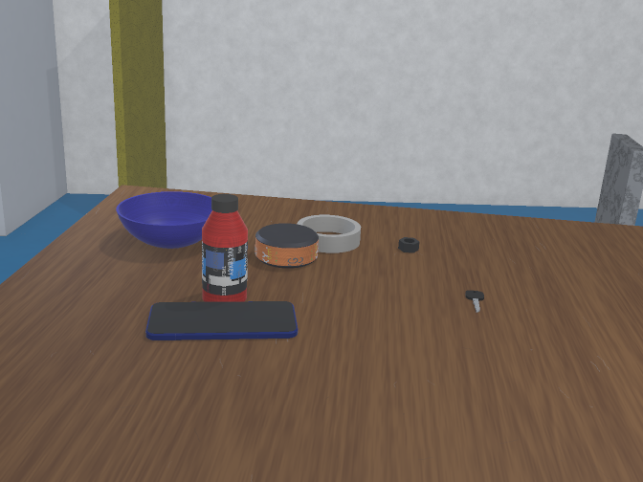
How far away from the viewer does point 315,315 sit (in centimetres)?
84.6

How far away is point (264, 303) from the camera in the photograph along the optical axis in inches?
33.42

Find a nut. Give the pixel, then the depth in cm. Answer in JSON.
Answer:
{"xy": [409, 245], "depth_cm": 103.6}

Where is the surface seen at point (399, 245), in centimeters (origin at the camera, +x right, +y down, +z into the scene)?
(11.2, 0.6, 104.9)

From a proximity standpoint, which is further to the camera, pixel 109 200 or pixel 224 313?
pixel 109 200

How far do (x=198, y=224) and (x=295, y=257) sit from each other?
0.136 m

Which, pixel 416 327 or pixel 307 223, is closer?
pixel 416 327

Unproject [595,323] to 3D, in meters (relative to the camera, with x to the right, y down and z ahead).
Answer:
(0.325, 0.098, 0.859)

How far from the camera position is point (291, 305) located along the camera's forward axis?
2.781ft

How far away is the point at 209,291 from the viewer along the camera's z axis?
852 mm

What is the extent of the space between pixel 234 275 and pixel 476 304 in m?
0.294

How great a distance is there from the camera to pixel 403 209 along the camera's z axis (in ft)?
3.997

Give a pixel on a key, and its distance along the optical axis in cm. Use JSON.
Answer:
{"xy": [475, 297], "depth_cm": 90.3}

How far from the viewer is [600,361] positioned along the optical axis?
2.543 ft

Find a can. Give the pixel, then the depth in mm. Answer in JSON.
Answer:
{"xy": [286, 245], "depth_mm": 954}

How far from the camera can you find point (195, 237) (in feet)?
3.249

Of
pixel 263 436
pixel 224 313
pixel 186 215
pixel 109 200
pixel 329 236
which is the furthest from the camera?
pixel 109 200

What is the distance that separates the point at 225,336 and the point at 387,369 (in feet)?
0.574

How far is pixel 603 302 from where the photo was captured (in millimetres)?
915

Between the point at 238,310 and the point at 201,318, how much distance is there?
45mm
